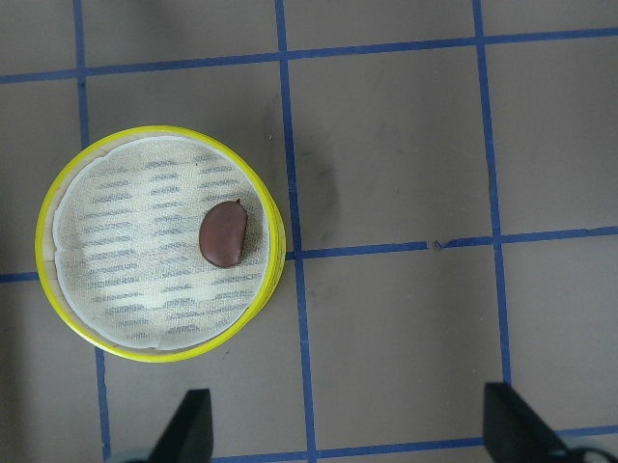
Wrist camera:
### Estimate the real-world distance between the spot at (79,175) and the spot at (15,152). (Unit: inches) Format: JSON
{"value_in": 6.8}

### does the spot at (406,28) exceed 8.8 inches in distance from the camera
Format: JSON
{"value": true}

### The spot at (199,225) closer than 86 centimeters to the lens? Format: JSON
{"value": true}

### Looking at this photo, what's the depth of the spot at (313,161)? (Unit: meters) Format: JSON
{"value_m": 0.530}

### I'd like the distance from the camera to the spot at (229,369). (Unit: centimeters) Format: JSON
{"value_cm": 52.9}

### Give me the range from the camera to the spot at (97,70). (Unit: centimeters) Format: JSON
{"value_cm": 52.9}

